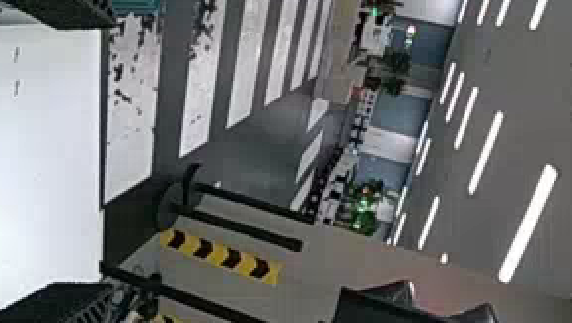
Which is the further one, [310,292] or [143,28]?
[310,292]

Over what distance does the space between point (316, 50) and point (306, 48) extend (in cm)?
70.8

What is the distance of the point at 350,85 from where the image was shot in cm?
674.5

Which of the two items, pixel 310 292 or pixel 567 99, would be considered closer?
pixel 310 292

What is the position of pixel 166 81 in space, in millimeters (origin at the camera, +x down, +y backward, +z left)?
(-429, -2274, 639)

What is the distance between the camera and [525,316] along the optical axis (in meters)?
2.620

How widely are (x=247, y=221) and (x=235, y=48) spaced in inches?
50.57

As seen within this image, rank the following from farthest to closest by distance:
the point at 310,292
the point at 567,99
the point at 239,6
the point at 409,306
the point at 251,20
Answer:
the point at 567,99 > the point at 251,20 > the point at 239,6 > the point at 310,292 > the point at 409,306

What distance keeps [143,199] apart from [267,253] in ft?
2.882

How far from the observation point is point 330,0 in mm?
5899

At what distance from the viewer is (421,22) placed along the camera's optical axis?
13.637m

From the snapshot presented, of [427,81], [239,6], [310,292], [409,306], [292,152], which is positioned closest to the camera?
[409,306]

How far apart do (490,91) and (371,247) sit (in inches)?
197.01

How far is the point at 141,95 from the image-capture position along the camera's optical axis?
2.074 metres

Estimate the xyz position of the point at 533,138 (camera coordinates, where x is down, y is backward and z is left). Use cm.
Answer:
(-23.9, -449.0, -258.8)

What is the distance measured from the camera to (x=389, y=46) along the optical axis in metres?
13.882

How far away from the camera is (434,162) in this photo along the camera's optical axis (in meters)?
10.118

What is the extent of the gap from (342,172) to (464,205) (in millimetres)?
5440

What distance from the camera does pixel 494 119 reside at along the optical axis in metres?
6.189

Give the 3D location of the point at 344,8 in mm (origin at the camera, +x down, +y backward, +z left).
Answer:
(-2398, -6672, -911)

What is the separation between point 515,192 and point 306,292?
307.5 cm

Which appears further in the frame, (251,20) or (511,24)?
(511,24)

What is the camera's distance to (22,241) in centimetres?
54.4
